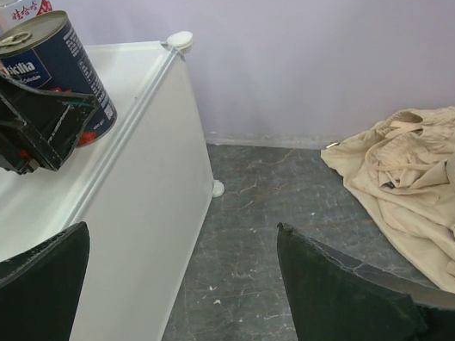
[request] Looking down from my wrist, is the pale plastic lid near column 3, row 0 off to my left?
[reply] yes
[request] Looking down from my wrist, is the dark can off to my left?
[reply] yes
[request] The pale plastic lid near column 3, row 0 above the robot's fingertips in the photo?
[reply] Yes.
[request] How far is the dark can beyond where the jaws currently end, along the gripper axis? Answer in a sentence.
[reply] Looking down the gripper's axis, the fingertips are behind the dark can by 18.5 centimetres.
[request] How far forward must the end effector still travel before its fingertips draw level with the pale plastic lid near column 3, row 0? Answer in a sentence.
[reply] Depth-wise, along the approach, the pale plastic lid near column 3, row 0 lies in front of the fingers by 29.6 centimetres.
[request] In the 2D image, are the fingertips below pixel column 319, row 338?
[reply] No.
